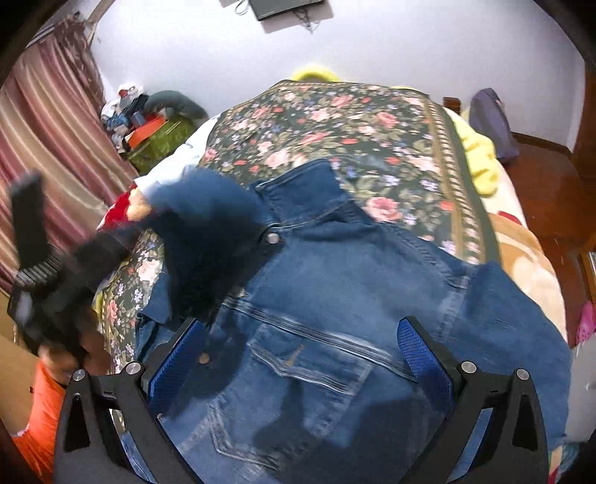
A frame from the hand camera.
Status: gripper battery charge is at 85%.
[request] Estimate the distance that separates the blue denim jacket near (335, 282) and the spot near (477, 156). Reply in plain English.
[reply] Somewhere around 36.3 cm.
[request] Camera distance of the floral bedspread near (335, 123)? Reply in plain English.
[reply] Estimated at 44.2 cm.
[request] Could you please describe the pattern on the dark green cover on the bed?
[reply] It has a floral pattern with pink flowers and leaves.
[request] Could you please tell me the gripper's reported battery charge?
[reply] The gripper's battery charge is reported as 85%.
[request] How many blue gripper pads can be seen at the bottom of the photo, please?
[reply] Two blue pads
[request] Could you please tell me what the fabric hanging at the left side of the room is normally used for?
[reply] Covering a window or doorway
